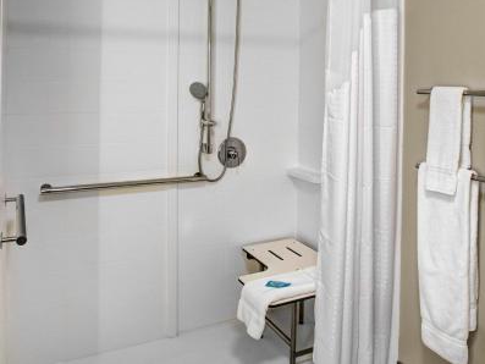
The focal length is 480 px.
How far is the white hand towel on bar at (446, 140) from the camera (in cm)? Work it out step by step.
Opposite edges: (448, 86), (439, 193)
Actual size ≈ 39.5 cm
Size in the image = sqrt((448 - 439)^2 + (193 - 86)^2) = 107 px
Distance from the camera = focal length * actual size / size in the image = 480 * 39.5 / 107 = 177.2 cm
